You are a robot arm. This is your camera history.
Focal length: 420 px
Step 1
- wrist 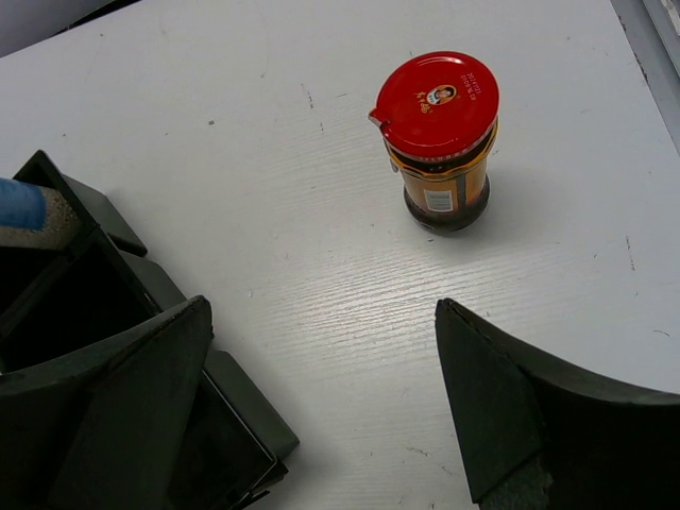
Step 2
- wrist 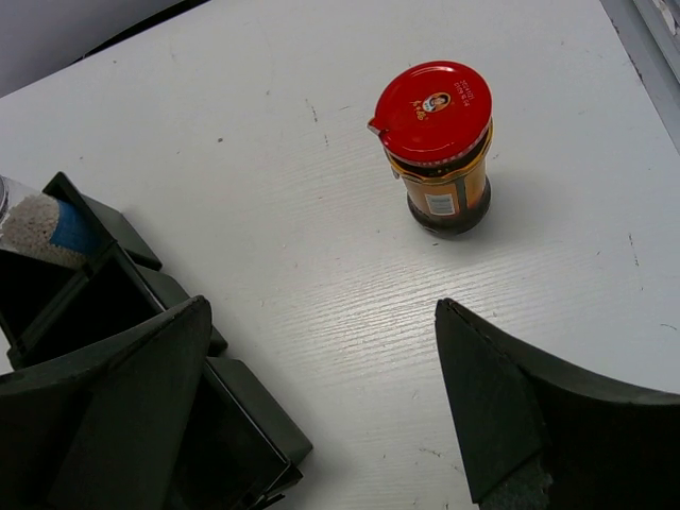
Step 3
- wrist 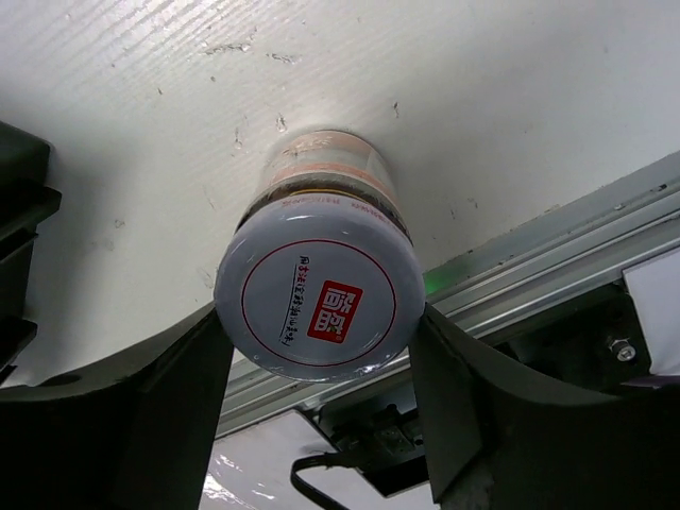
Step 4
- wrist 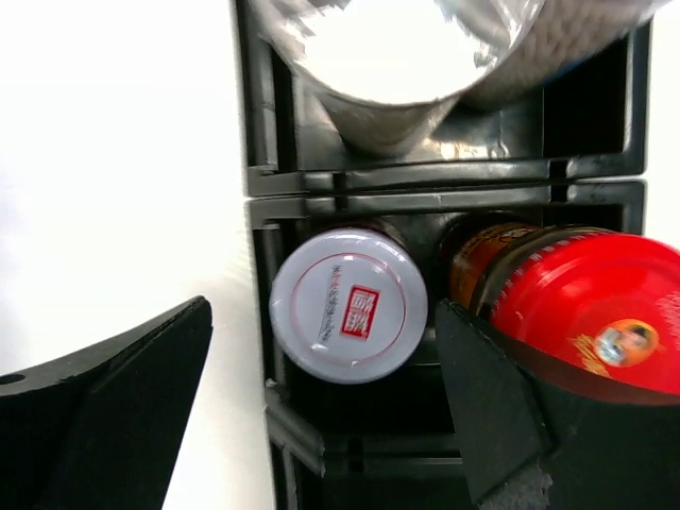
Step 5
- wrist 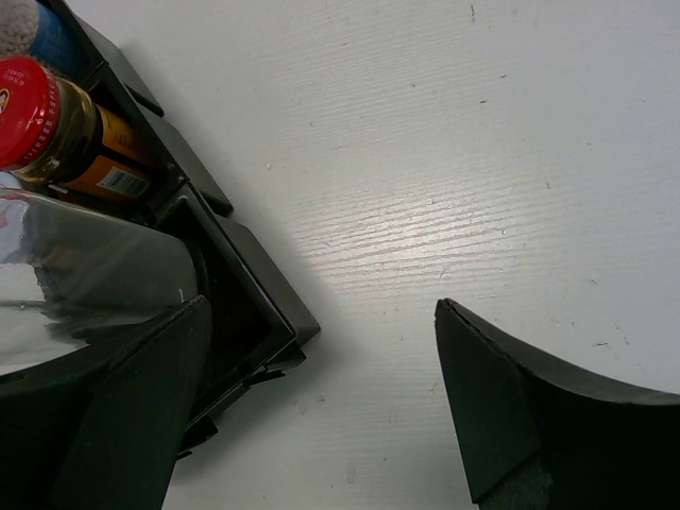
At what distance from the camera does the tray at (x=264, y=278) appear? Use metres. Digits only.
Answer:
0.249
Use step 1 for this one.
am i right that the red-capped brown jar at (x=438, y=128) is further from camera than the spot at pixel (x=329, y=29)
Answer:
no
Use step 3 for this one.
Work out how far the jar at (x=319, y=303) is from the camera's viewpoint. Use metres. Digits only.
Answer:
0.122
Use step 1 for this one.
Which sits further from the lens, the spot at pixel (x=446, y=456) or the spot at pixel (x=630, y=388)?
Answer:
spot at pixel (x=446, y=456)
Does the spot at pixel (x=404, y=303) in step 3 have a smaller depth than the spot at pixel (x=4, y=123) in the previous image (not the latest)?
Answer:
yes
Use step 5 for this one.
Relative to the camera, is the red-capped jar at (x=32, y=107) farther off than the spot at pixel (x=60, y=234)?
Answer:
yes
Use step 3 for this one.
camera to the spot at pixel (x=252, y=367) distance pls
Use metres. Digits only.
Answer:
0.263
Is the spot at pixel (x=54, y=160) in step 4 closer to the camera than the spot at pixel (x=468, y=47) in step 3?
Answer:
no
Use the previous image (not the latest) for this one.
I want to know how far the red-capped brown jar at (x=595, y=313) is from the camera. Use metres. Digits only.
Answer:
0.116
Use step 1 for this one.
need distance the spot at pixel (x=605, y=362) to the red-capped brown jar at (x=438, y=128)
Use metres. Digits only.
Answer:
0.204
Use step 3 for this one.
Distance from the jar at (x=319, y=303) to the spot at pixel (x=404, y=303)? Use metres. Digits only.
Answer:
0.025
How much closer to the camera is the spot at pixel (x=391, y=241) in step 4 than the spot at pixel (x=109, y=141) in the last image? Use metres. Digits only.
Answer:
0.103
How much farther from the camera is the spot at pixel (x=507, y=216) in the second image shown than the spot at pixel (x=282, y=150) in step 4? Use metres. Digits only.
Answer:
0.120
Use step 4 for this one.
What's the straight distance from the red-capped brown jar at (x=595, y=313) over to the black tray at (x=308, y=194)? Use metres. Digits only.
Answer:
0.115
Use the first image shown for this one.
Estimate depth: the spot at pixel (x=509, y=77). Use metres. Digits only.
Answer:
0.361
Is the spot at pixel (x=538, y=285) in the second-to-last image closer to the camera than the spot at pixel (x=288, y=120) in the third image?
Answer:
yes
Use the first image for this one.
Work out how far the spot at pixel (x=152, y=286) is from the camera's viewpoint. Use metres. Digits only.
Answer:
0.335
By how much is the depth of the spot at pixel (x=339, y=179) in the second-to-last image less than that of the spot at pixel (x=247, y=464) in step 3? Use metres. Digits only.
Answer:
0.123
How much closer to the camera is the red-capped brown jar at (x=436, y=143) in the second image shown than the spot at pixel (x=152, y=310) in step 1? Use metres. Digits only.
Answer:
0.081
